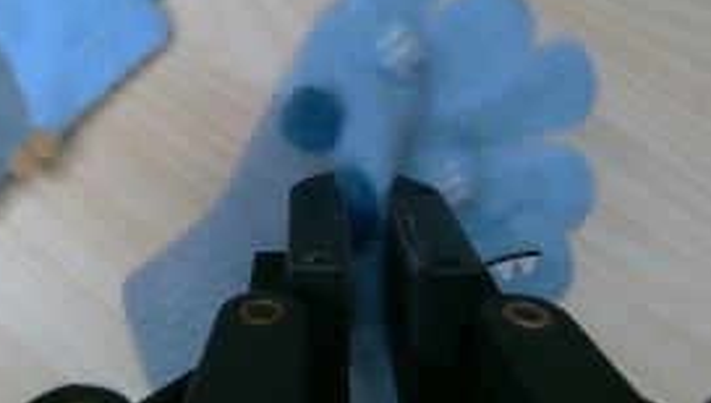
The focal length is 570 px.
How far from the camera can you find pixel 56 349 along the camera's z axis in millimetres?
191

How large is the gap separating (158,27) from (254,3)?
38 mm

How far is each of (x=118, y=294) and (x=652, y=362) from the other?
18.6 centimetres

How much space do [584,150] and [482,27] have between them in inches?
4.86

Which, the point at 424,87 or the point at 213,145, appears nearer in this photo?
the point at 424,87

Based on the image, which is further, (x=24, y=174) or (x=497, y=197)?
(x=24, y=174)

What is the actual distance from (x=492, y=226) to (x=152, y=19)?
15.6 centimetres

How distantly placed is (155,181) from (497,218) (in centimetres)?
13.5

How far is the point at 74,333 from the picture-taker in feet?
0.630

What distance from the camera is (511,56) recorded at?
111mm

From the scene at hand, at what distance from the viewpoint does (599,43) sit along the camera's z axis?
0.732ft

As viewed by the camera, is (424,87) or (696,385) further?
(696,385)

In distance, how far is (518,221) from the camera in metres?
0.114

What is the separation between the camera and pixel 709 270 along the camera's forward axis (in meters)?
0.212

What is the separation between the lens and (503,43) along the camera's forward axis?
11.1 cm

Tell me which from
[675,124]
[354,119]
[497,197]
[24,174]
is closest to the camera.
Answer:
[354,119]

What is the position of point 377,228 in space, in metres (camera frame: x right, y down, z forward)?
(0.003, 0.004, 0.090)

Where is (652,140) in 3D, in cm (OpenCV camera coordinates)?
(10.8, -2.3, 21.8)

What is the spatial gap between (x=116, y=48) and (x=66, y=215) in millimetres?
64

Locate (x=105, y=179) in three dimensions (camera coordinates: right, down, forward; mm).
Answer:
(-92, -8, 201)

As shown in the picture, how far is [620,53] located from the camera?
223mm

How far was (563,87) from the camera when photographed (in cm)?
11.6

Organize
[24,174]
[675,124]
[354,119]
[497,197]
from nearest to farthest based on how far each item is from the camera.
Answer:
[354,119], [497,197], [24,174], [675,124]
